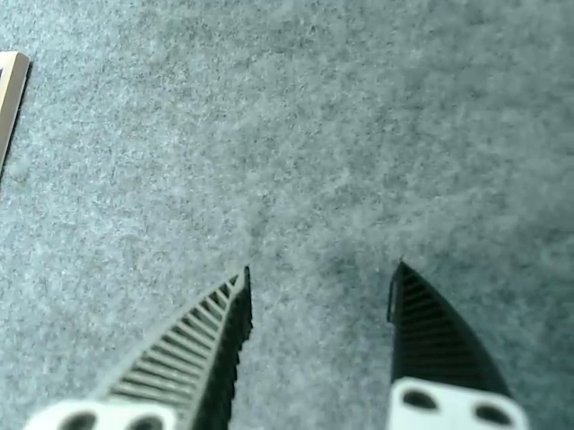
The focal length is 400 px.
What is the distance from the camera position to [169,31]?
0.20 m

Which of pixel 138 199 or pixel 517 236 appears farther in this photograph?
pixel 138 199

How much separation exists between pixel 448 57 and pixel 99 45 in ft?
0.60

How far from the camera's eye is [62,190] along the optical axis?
0.715ft

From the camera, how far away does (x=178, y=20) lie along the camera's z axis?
203 millimetres

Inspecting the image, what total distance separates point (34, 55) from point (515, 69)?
0.26m

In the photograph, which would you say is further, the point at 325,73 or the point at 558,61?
the point at 325,73

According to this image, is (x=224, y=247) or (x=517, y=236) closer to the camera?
(x=517, y=236)

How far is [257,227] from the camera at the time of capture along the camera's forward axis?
0.17 m

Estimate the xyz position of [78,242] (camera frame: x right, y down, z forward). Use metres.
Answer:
(-0.106, 0.013, 0.207)

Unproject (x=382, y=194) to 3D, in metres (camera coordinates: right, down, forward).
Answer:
(0.035, -0.008, 0.147)

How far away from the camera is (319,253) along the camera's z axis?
6.02 inches

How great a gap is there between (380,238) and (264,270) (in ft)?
0.16

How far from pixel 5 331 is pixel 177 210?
127 millimetres

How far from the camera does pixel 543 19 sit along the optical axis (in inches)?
5.26

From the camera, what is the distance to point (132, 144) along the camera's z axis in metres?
0.20

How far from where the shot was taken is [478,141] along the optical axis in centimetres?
13.6
